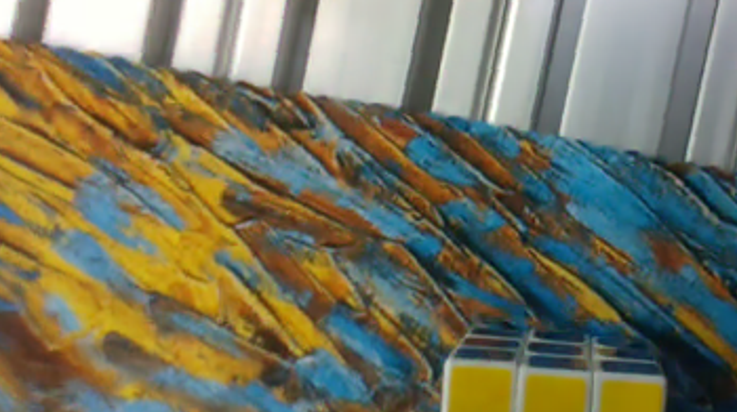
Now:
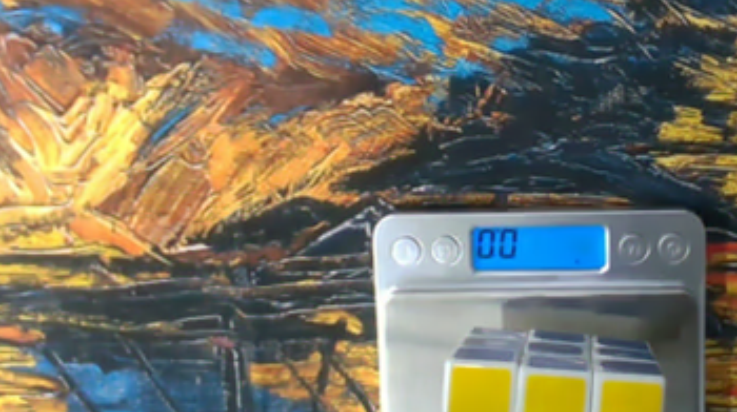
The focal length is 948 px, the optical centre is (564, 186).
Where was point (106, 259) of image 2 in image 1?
out of view
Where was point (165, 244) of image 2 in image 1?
out of view
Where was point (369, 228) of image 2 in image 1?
out of view
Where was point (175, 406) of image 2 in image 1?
out of view
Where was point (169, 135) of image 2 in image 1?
out of view
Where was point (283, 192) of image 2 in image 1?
out of view
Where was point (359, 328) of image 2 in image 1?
out of view
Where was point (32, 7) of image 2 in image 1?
out of view
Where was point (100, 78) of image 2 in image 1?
out of view
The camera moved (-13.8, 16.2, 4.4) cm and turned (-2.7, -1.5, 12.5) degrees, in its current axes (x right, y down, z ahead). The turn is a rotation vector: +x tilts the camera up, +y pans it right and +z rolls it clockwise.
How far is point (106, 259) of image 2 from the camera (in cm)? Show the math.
Match in image 1: out of view, so can't triangulate
Depth by eye ≈ 31.4 cm
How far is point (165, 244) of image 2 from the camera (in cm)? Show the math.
Match in image 1: out of view, so can't triangulate
Depth by eye ≈ 31.3 cm
